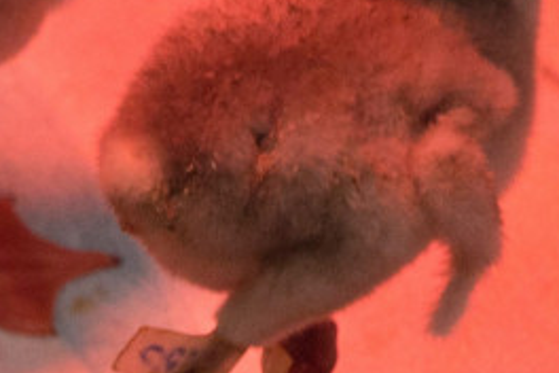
**Need depth of the numbered leg tag @ column 168, row 354 from the camera. Reply in plain English.**
46.6 cm or so.

